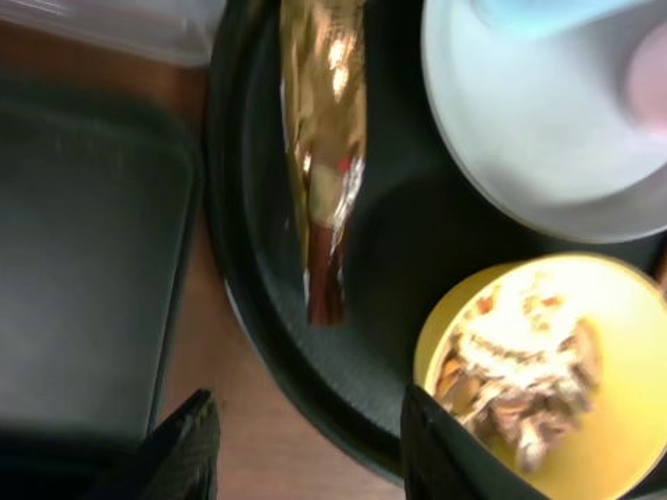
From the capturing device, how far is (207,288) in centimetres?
21.6

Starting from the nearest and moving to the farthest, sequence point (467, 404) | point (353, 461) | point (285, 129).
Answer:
point (285, 129) < point (467, 404) < point (353, 461)

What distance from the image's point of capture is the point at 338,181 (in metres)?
0.19

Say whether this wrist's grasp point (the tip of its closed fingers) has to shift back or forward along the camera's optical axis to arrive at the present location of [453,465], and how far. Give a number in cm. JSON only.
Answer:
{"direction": "back", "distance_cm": 3.2}

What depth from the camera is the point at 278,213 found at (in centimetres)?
21.4

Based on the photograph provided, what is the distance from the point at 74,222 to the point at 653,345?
0.889ft

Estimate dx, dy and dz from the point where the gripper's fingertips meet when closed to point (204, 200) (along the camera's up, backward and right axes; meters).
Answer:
(0.056, -0.099, -0.051)

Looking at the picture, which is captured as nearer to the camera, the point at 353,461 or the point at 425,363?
the point at 425,363

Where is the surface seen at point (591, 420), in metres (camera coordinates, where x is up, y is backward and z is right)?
(-0.084, -0.227, 0.127)

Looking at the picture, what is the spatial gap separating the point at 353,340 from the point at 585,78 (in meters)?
0.17

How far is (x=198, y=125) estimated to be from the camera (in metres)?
0.20

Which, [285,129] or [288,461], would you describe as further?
[288,461]

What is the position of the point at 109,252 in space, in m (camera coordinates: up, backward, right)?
(-0.001, -0.204, -0.104)

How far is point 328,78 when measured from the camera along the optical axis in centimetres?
18.5

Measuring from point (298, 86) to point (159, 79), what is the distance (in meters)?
0.07

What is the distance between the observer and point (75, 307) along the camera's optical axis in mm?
205

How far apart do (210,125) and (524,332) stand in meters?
0.17

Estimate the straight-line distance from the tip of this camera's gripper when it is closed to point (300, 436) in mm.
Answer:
153

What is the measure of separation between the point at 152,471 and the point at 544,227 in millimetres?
202

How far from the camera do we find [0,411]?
8.10 inches

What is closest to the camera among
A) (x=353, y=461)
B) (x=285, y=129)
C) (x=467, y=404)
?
(x=285, y=129)

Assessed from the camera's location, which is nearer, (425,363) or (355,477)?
(425,363)

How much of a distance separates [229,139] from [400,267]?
10.3 cm

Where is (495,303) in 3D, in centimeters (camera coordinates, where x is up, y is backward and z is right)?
(-2.6, -22.0, 7.7)

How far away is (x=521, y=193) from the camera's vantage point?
22.4cm

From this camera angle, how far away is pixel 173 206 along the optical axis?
0.676 feet

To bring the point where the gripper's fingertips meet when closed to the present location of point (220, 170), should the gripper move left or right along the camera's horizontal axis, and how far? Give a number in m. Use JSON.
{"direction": "left", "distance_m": 0.044}
